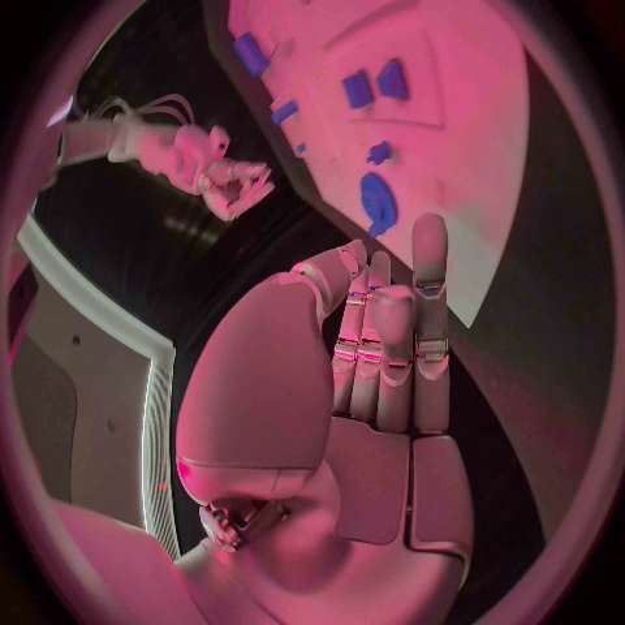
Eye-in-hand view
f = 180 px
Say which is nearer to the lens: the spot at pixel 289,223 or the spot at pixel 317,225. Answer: spot at pixel 317,225
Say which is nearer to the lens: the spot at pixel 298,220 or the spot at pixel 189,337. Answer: spot at pixel 298,220
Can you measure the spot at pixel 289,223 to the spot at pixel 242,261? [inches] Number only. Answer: 13.9
